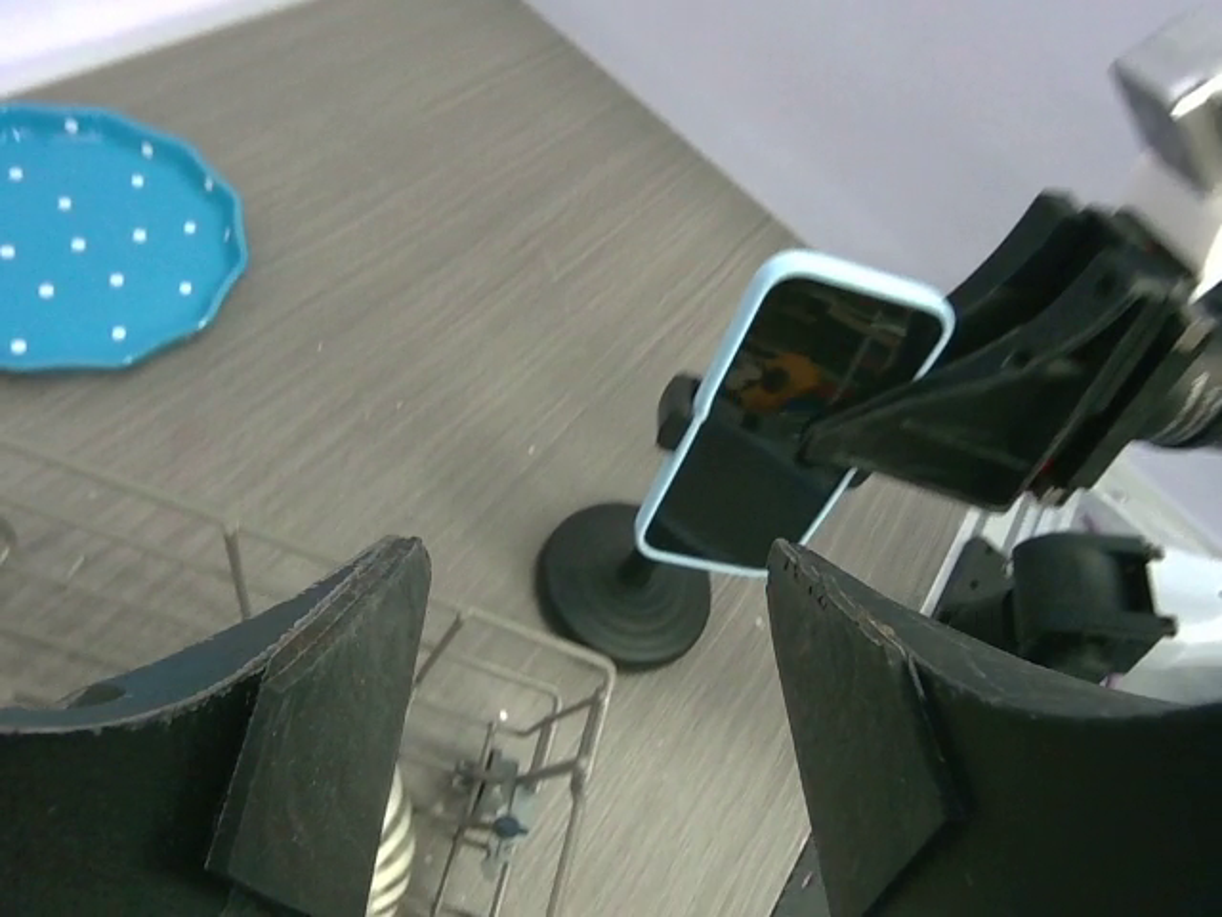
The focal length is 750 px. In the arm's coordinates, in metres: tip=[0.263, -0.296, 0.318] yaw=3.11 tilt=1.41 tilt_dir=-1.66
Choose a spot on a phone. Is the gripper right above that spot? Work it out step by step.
Phone: at (793, 430)
Where the gripper would land: (419, 769)
Offset right in the picture ≈ 0.104 m
Offset up in the picture ≈ 0.096 m
Picture right, in the arm's axes = (cos(yaw), sin(yaw)) = (cos(3.11), sin(3.11)) = (-1.000, 0.032)
Picture up, in the arm's axes = (-sin(yaw), cos(yaw)) = (-0.032, -1.000)
Move = offset right × picture right + offset up × picture up = 0.104 × (-1.000, 0.032) + 0.096 × (-0.032, -1.000) = (-0.107, -0.093) m
New position = tip + move = (0.263, -0.296) + (-0.107, -0.093) = (0.156, -0.389) m
Distance to move = √((-0.107)² + (-0.093)²) = 0.142 m
Lined up (within 0.02 m)? 0.142 ≥ 0.02, so no
